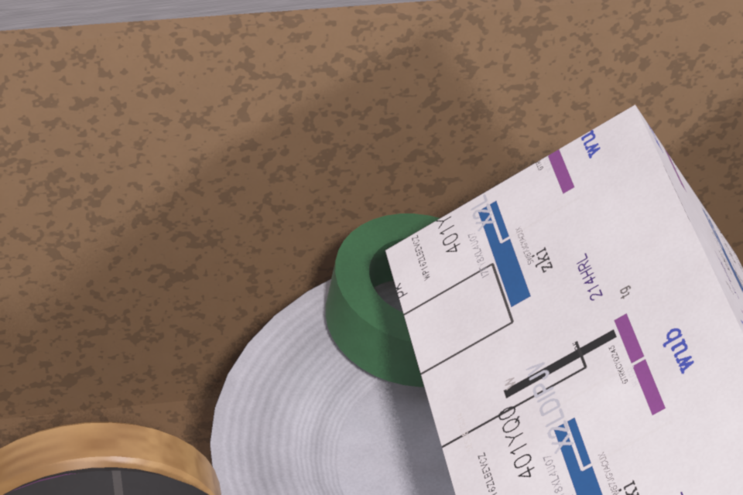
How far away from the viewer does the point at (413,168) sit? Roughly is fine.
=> roughly 66 centimeters
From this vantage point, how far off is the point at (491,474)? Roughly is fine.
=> roughly 48 centimeters
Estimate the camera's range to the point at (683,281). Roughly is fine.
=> roughly 48 centimeters
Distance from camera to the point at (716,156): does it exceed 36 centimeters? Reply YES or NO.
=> YES
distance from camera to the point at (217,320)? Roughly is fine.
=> roughly 69 centimeters
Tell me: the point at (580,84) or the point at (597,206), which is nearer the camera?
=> the point at (597,206)
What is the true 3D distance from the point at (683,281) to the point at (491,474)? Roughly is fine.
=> roughly 6 centimeters
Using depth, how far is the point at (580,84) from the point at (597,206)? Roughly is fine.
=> roughly 14 centimeters
